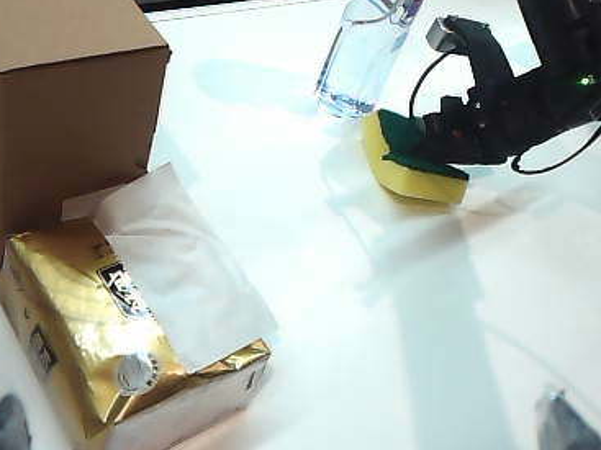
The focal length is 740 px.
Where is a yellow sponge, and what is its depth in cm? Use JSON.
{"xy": [415, 177], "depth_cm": 62.9}
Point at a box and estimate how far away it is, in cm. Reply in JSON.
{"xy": [30, 66], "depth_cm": 36.5}
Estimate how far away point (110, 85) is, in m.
0.402
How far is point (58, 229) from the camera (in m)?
0.436
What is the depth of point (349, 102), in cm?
69.9
